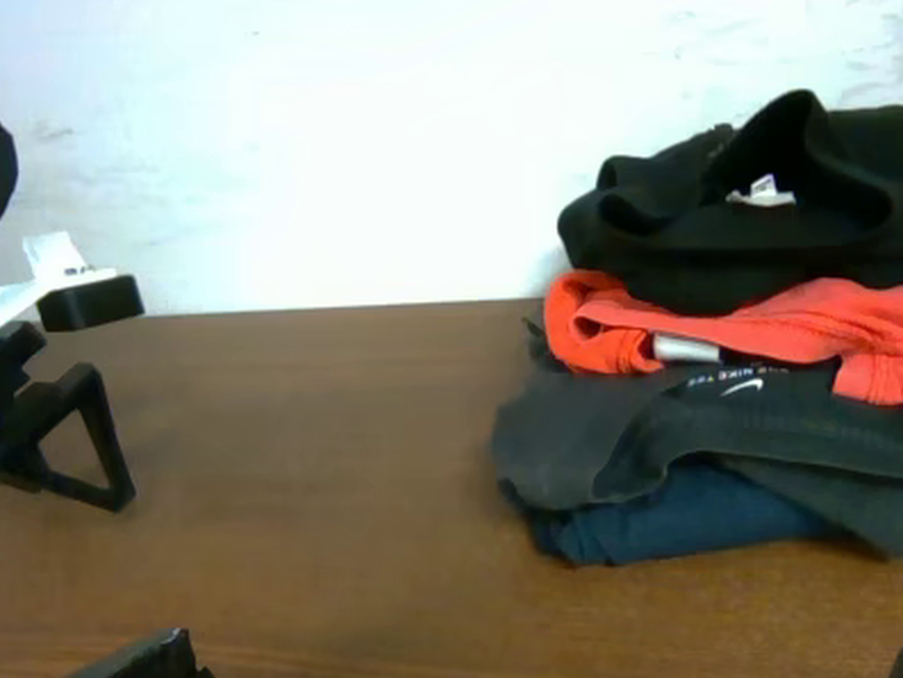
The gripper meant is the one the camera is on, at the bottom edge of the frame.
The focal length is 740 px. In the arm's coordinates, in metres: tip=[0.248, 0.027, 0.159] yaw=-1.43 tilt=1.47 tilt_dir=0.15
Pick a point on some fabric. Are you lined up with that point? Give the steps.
Fabric: at (710, 513)
Where the gripper would land if it went straight down: below the picture
Gap right in the picture ≈ 0.058 m
Gap up in the picture ≈ 0.197 m
Picture right, in the arm's axes = (cos(yaw), sin(yaw)) = (cos(-1.43), sin(-1.43)) = (0.140, -0.990)
Picture up, in the arm's axes = (-sin(yaw), cos(yaw)) = (0.990, 0.140)
Move = gap right × picture right + gap up × picture up = 0.058 × (0.140, -0.990) + 0.197 × (0.990, 0.140) = (0.203, -0.030) m
New position = tip + move = (0.248, 0.027) + (0.203, -0.030) = (0.451, -0.003) m
Length of the move = √(0.203² + (-0.030)²) = 0.205 m
Lined up (within 0.02 m)? 0.205 ≥ 0.02, so no
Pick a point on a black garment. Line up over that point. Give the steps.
Black garment: at (703, 253)
Where the gripper would land if it went straight down: below the picture
Gap right in the picture ≈ 0.069 m
Gap up in the picture ≈ 0.263 m
Picture right, in the arm's axes = (cos(yaw), sin(yaw)) = (cos(-1.43), sin(-1.43)) = (0.140, -0.990)
Picture up, in the arm's axes = (-sin(yaw), cos(yaw)) = (0.990, 0.140)
Move = gap right × picture right + gap up × picture up = 0.069 × (0.140, -0.990) + 0.263 × (0.990, 0.140) = (0.270, -0.031) m
New position = tip + move = (0.248, 0.027) + (0.270, -0.031) = (0.518, -0.004) m
Length of the move = √(0.270² + (-0.031)²) = 0.272 m
Lined up before moving (within 0.02 m)? 0.272 ≥ 0.02, so no
